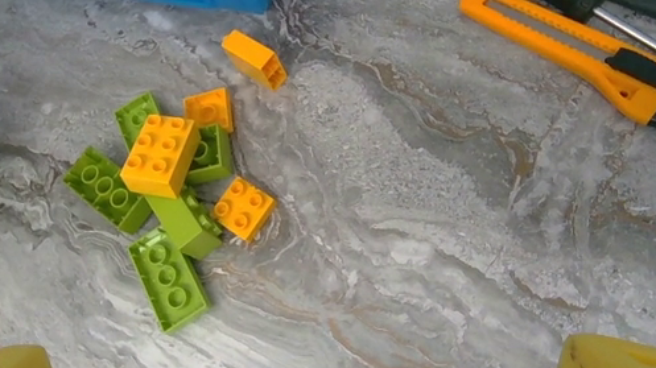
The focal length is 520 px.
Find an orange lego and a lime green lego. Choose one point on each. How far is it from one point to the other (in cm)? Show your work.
Orange lego: at (164, 148), depth ≈ 30.9 cm
Lime green lego: at (180, 300), depth ≈ 31.8 cm
Offset across the image ≈ 9.4 cm
Depth offset = 31.8 - 30.9 = 0.9 cm
Straight-line distance = √(offset across the image² + depth offset²) = √(9.4² + 0.9²) = 9.4 cm
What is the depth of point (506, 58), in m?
0.328
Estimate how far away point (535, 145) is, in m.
0.304
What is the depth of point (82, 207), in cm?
37.0
